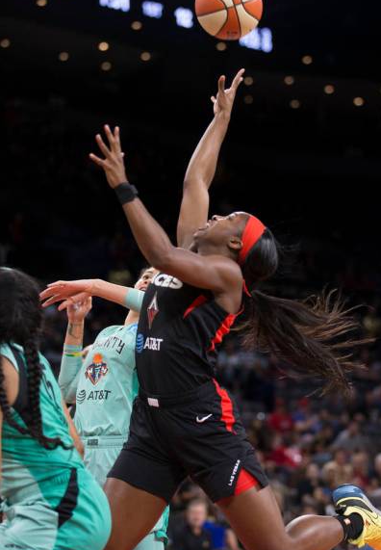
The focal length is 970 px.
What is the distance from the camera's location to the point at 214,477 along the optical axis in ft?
16.4

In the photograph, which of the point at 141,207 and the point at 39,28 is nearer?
the point at 141,207

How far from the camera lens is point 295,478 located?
42.6 ft

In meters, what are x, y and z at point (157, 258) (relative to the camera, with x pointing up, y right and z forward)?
(0.08, -0.16, 4.73)

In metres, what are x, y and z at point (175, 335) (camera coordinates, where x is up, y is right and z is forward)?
(-0.32, -0.08, 5.06)

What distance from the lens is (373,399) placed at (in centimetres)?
1783

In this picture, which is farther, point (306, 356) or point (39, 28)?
point (39, 28)

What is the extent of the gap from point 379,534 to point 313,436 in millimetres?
9589

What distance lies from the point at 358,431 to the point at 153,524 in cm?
1095

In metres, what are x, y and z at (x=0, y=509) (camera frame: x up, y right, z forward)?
(-0.99, -0.81, 4.12)

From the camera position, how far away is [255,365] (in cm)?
1853

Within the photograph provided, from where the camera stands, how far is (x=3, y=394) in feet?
12.7

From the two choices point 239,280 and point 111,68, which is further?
point 111,68

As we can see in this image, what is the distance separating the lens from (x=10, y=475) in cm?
400

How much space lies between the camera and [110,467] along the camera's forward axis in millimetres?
5806

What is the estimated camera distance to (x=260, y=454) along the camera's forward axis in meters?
13.8

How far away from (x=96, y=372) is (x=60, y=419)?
1.83m

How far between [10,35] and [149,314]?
68.4ft

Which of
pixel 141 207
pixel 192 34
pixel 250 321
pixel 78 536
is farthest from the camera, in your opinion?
pixel 192 34

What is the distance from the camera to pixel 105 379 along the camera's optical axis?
5.94 m

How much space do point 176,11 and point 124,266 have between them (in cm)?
566

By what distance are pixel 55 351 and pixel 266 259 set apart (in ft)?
35.5

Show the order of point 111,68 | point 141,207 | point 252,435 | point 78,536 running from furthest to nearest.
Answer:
point 111,68
point 252,435
point 141,207
point 78,536
